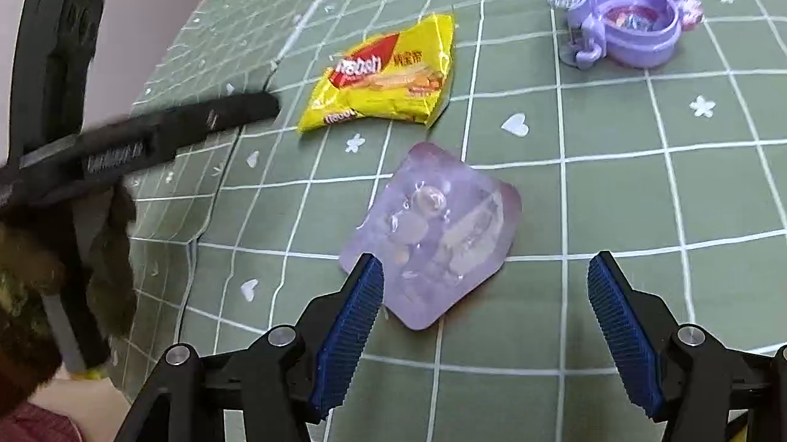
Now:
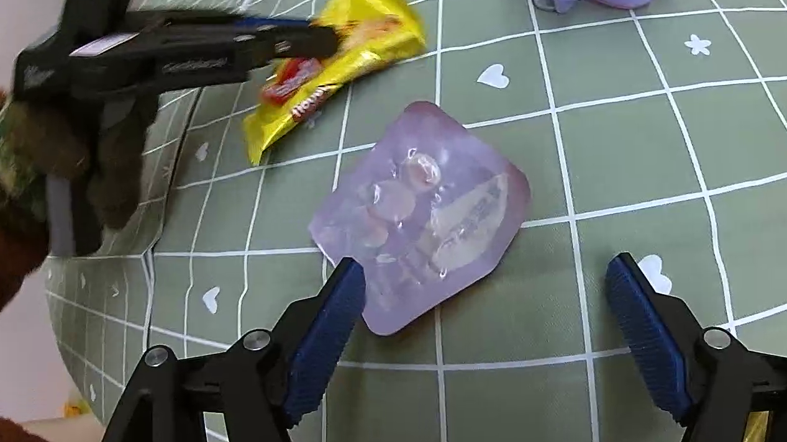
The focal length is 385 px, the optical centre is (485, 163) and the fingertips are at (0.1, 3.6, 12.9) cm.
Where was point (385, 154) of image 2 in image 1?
[398, 189]
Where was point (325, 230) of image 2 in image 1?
[354, 250]
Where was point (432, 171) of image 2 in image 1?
[439, 199]
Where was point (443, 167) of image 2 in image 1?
[447, 195]
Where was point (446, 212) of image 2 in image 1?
[455, 229]
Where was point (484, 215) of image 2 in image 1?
[487, 226]
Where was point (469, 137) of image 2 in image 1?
[468, 169]
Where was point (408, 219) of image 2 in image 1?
[424, 240]
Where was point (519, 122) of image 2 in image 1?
[531, 167]
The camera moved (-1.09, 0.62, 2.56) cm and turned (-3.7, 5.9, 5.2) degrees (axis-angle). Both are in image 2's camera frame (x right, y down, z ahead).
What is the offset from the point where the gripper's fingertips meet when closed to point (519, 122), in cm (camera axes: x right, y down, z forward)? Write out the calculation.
In image 1: (531, 167)
Lens distortion: small
With the camera's turn undone = (531, 167) rotated by (3.7, -5.9, -5.2) degrees = (490, 140)
Parallax in x = 490 - 519 = -29 px
Pixels from centre = 490 - 485 = 5 px
Depth = (focal length × move right - pixels from centre × move ahead) / parallax = (385 × (-1.09) - 5 × 2.56) / (-29) = (-419.65 - 12.8) / (-29) = -432.45 / (-29) = 14.9 cm
Right of the camera = (x - centre x) × depth / focal length = (519 - 485) × 14.9 / 385 = 1.3 cm
Down from the camera = (y - centre y) × depth / focal length = (122 - 163) × 14.9 / 385 = -1.6 cm
Offset = (right, down, depth) - fingertips = (1.3, -1.6, 14.9) - (0.1, 3.6, 12.9) = (1.2, -5.2, 2.0) cm
Between the fingers? no
